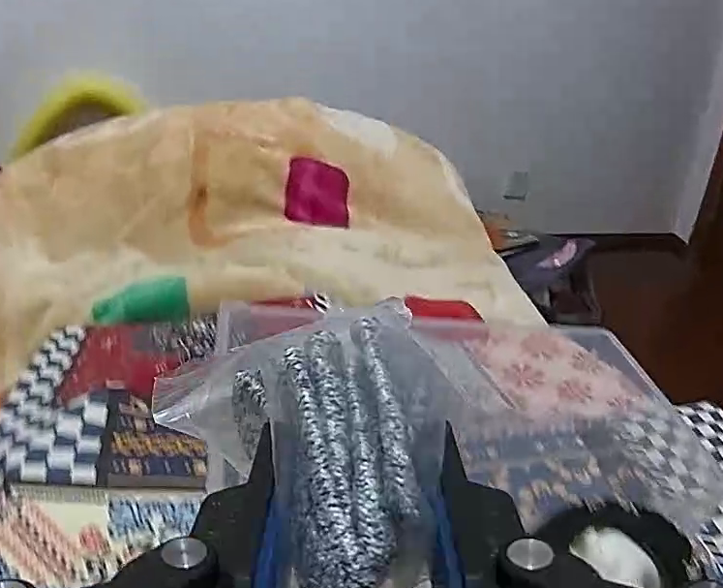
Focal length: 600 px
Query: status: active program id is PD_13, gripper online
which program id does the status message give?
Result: the active program id is PD_13.
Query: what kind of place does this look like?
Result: a room indoors with plain pale walls
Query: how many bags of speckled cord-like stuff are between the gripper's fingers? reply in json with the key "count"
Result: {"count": 1}
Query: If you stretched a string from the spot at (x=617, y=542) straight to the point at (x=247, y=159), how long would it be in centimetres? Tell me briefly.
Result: It's about 60.1 cm.
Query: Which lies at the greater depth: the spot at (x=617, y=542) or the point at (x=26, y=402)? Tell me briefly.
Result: The point at (x=26, y=402) is farther.
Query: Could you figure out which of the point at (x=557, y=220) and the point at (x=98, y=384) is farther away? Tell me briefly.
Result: My answer is the point at (x=557, y=220).
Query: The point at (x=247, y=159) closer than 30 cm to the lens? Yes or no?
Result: No
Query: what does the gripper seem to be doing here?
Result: it seems to be moving a clear plastic bag into or out of a see-through container.
